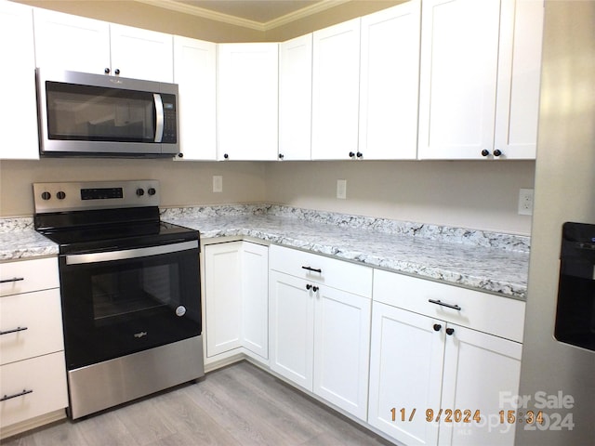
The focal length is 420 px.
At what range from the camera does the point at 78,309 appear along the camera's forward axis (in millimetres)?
2041

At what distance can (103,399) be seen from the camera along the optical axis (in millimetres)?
2166

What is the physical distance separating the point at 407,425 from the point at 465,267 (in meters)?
0.74

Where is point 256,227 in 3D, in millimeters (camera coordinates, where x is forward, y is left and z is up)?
(2656, 262, -26)

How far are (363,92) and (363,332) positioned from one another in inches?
48.5

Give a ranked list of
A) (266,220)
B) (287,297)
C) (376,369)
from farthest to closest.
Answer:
(266,220) > (287,297) > (376,369)

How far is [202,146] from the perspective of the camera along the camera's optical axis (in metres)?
2.74

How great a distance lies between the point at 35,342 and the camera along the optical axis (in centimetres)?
197

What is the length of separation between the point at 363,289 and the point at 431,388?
0.49 metres

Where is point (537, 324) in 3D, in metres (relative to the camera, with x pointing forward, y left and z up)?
(1.21, -0.69, -0.29)

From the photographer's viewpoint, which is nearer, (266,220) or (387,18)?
(387,18)

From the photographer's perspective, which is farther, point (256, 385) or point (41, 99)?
point (256, 385)

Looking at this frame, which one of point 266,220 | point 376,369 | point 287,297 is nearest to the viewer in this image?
point 376,369

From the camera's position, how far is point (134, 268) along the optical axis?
2.21 metres

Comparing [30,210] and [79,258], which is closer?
[79,258]

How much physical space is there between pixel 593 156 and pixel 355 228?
1.67m

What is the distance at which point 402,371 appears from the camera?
1808 millimetres

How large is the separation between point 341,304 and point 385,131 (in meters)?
0.90

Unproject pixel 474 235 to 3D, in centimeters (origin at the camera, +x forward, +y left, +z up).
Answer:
(211, -89, -6)

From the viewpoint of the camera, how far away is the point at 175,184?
2967mm

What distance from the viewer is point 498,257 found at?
6.07 feet

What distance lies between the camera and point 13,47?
2.04 meters

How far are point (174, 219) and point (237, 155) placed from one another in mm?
637
